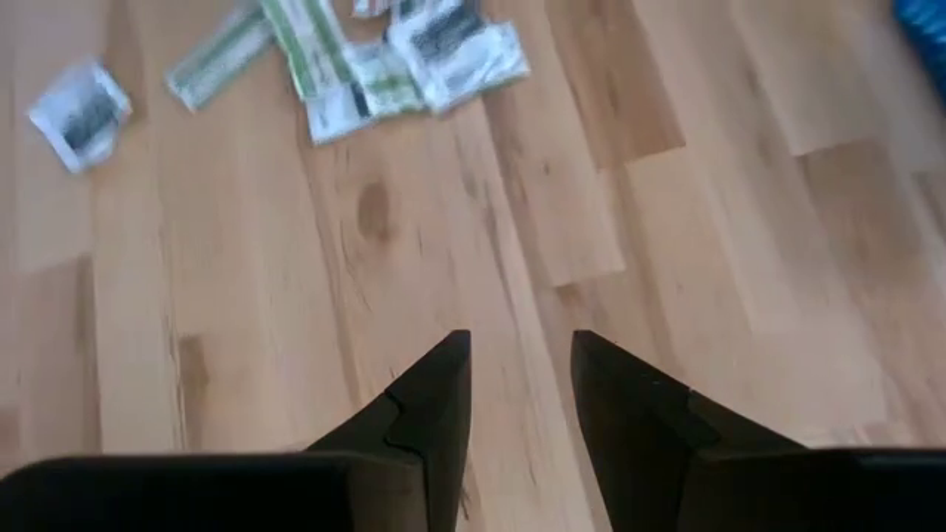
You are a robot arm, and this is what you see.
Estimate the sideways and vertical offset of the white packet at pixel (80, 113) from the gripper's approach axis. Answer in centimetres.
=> Move 23.9 centimetres left and 4.3 centimetres up.
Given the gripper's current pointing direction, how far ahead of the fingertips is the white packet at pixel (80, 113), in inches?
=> Around 7.3 inches to go.
